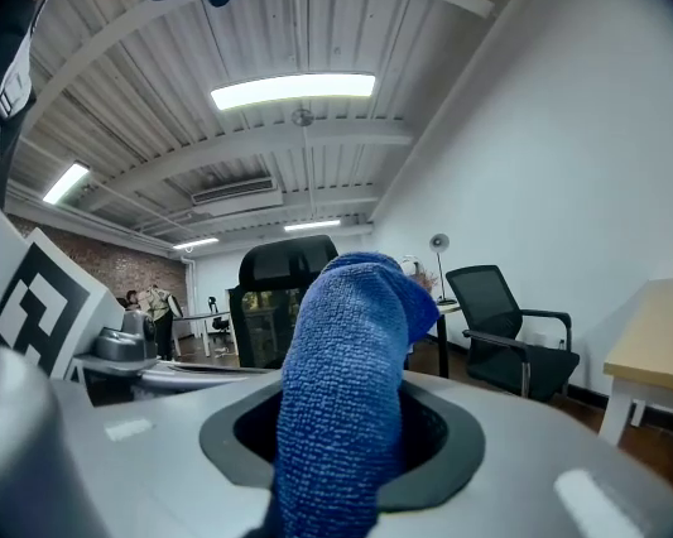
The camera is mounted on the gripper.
the cloth seen at <347, 385> to the surface at <451, 185> dist - 7.7 feet.
the cloth seen at <347, 385> range from camera - 0.2 feet.
the surface at <201, 350> range from camera - 10.9 feet.
farther from camera (the surface at <341, 246> vs the surface at <335, 113>) - The surface at <341, 246>.
the surface at <361, 196> camera range - 12.3 feet.
